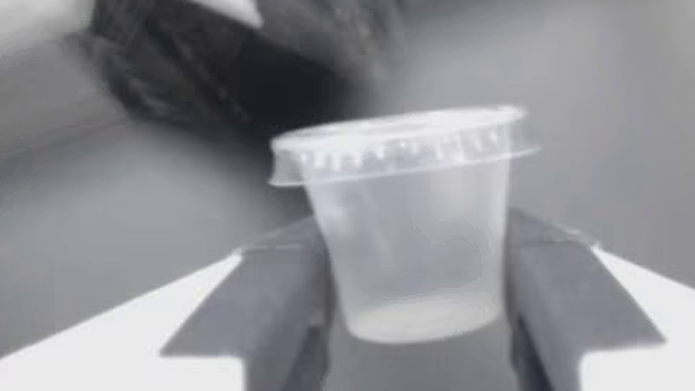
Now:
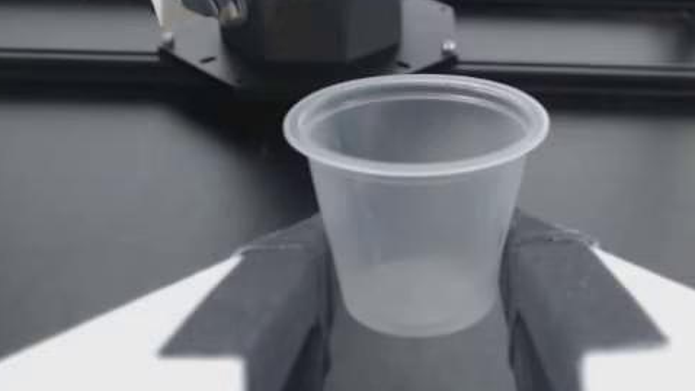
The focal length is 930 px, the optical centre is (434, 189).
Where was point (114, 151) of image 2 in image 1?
[101, 207]
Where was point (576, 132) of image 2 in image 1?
[530, 33]
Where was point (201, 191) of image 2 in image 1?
[190, 217]
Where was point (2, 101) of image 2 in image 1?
out of view
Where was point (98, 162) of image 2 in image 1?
[89, 222]
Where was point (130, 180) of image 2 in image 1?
[123, 230]
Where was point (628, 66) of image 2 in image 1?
out of view
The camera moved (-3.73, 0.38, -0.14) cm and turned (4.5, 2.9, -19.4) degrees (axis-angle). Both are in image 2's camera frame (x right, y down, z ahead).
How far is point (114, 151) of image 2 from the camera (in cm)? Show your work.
Match in image 1: (101, 207)
Lens distortion: small
Corrected for the turn = (101, 207) rotated by (-4.5, -2.9, 19.4) degrees = (49, 158)
Parallax in x = 49 − 114 = -65 px
Pixels from centre = 49 − 434 = -385 px
Depth = (focal length × move right − pixels from centre × move ahead) ÷ parallax = (930 × (-3.73) − (-385) × (-0.14)) ÷ (-65) = (-3468.9 − 53.9) ÷ (-65) = -3522.8 ÷ (-65) = 54.2 cm
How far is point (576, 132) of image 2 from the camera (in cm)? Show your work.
Match in image 1: (530, 33)
Lens distortion: small
Corrected for the turn = (530, 33) rotated by (-4.5, -2.9, 19.4) degrees = (516, 139)
Parallax in x = 516 − 576 = -60 px
Pixels from centre = 516 − 434 = 82 px
Depth = (focal length × move right − pixels from centre × move ahead) ÷ parallax = (930 × (-3.73) − 82 × (-0.14)) ÷ (-60) = (-3468.9 − (-11.48)) ÷ (-60) = -3457.42 ÷ (-60) = 57.6 cm
